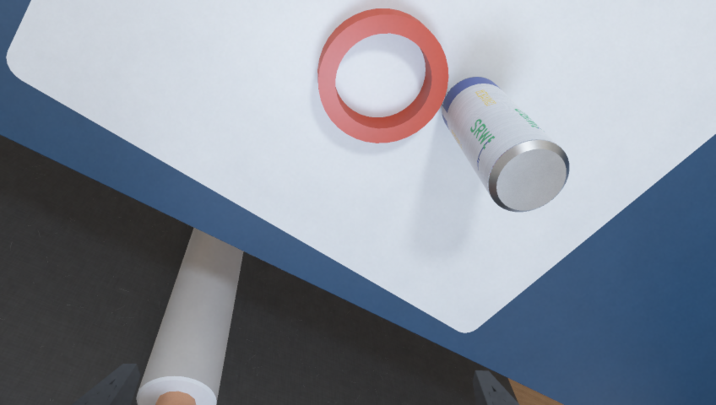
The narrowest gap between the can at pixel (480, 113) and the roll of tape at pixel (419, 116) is 8 mm.
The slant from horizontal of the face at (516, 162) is 1°.
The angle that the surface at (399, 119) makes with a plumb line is 1°.
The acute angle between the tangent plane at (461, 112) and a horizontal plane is 90°.
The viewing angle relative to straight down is 33°.
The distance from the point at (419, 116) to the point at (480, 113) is 62 mm.
